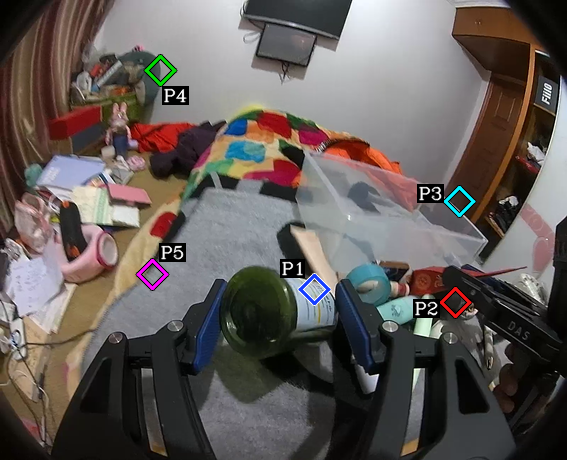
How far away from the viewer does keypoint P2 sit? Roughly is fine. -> I'd say 7 inches.
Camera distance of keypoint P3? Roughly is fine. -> Maybe 69 inches.
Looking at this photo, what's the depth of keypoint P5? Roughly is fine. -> Around 6 inches.
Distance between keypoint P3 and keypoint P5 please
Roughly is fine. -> ~101 inches
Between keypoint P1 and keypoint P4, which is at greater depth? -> That's keypoint P4.
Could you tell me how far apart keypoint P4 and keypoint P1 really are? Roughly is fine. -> That's roughly 76 inches.
